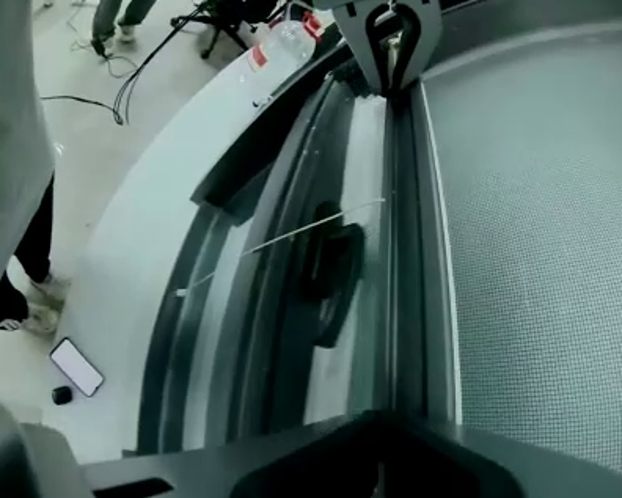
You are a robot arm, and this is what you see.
Depth of pixel (515,219) from the viewer (centimetres)? Answer: 14.8 centimeters
dist pixel (325,208) to pixel (523,245) (centimetres)? Answer: 20.8 centimeters
How far back from the lens is pixel (318,206) (centimetres)? Answer: 28.8 centimeters
Guess how far pixel (523,245) is from the lens. In centimetres, please. Answer: 13.4 centimeters
Camera distance of pixel (484,362) (centimetres)? Answer: 11.9 centimeters
